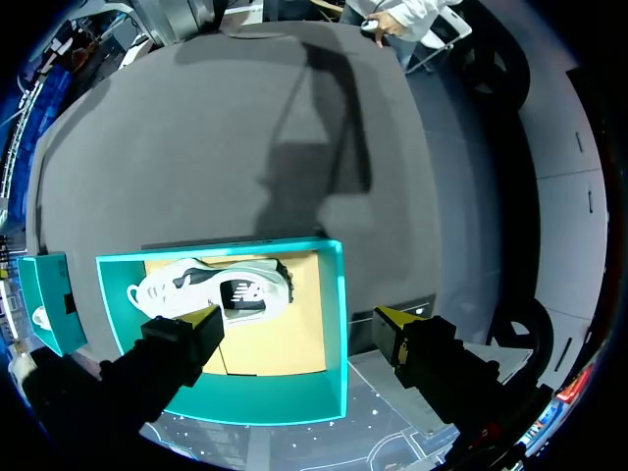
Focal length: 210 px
1. Tell which is farther away: the surface at (445, 90) or the surface at (314, 263).
a. the surface at (314, 263) b. the surface at (445, 90)
b. the surface at (445, 90)
2. distance camera the surface at (413, 287)
a. 69 centimeters b. 121 centimeters c. 23 centimeters d. 40 centimeters
d. 40 centimeters
3. Is the surface at (344, 340) nearer to the camera than the surface at (401, 263), or the other way round?
a. the surface at (401, 263) b. the surface at (344, 340)
b. the surface at (344, 340)
4. Would the surface at (312, 279) be more than 83 centimeters from the camera in this shot?
a. No b. Yes
a. No
5. i need the depth for the surface at (306, 217)
a. 37 centimeters b. 26 centimeters c. 53 centimeters
a. 37 centimeters
6. Estimate the real-world distance between the surface at (312, 279) and the surface at (306, 217).
a. 23 centimeters b. 11 centimeters
b. 11 centimeters
